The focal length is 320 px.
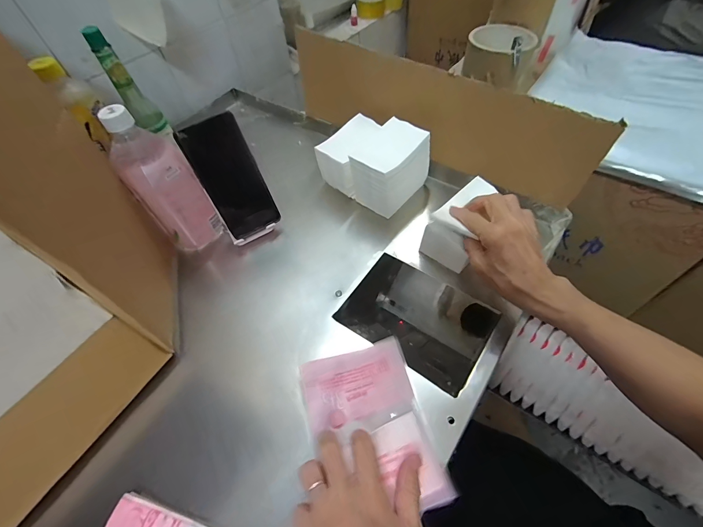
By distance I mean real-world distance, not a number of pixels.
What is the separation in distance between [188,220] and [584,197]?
615 mm

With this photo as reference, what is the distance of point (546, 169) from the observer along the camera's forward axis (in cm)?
43.0

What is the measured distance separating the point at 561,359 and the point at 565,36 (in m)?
0.597

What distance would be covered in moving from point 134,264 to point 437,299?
44.1cm

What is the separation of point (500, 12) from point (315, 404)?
2.185 feet

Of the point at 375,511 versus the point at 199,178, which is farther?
the point at 199,178

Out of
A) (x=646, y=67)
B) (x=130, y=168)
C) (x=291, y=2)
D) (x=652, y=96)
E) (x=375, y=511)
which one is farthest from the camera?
(x=291, y=2)

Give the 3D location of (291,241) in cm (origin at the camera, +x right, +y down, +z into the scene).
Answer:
(-9.4, -3.3, 50.1)

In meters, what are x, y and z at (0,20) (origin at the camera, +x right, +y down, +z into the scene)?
(-0.456, -0.315, 0.421)

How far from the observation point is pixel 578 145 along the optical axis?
0.387m

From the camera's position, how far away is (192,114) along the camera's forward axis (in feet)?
2.186

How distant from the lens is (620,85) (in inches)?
21.51

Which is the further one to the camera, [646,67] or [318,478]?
[646,67]

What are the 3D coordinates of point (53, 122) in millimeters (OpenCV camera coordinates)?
(-282, -133, 306)

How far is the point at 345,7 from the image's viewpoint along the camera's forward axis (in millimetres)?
1014

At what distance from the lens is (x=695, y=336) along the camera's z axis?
2.002ft

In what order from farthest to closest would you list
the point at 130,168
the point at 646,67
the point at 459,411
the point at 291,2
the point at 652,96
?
the point at 291,2, the point at 646,67, the point at 652,96, the point at 130,168, the point at 459,411

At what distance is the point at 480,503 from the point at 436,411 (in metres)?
0.207

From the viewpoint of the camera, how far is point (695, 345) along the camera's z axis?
0.616 meters

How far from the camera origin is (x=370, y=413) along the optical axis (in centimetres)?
33.7

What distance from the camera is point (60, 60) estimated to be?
0.484m

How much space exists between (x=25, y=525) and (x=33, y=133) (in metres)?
0.368

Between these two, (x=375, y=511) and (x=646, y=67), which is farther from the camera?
(x=646, y=67)
